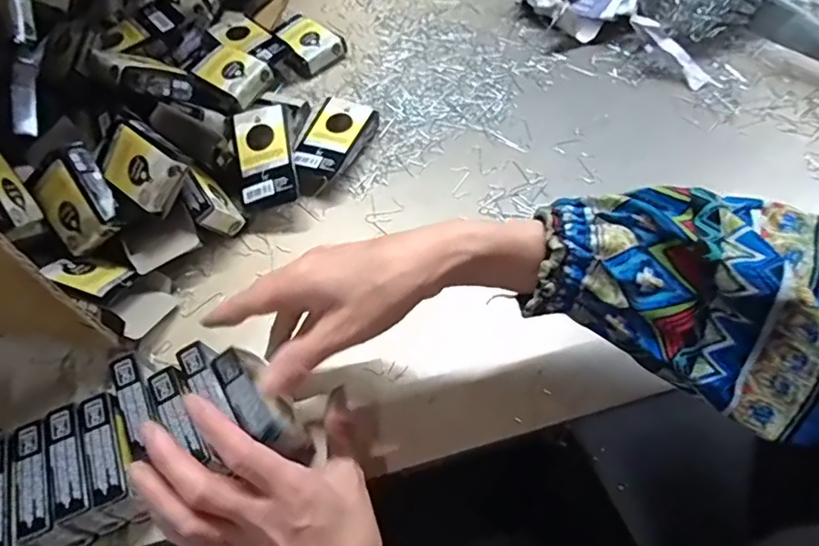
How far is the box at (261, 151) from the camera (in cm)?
48.3
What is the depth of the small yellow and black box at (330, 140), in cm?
51.2
